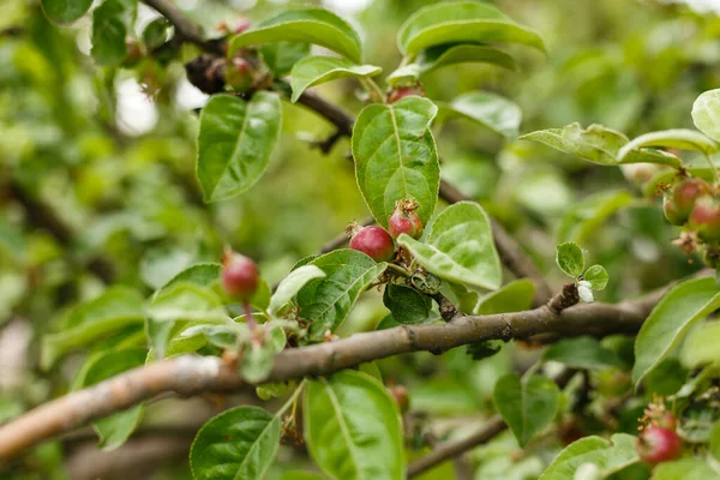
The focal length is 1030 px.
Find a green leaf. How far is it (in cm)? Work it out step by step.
Location: (599, 145)
Edges: (520, 137), (682, 163)
Size in the image = √((682 - 520)² + (163 - 137)²) = 164 px
True size ≈ 5.6 cm
Depth = focal length × true size / size in the image = 1030 × 5.6 / 164 = 35.2 cm
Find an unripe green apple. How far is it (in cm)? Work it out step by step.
Location: (683, 199)
Edges: (667, 220), (701, 179)
Size in the image = √((701 - 667)² + (220 - 179)²) = 53 px
True size ≈ 1.8 cm
Depth = focal length × true size / size in the image = 1030 × 1.8 / 53 = 35.0 cm
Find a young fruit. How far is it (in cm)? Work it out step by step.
Location: (239, 275)
Edges: (229, 251), (249, 299)
Size in the image = √((249 - 229)² + (299 - 251)²) = 52 px
True size ≈ 1.6 cm
Depth = focal length × true size / size in the image = 1030 × 1.6 / 52 = 31.7 cm
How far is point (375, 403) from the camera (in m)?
0.32
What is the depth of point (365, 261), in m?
0.36
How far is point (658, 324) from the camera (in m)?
0.38
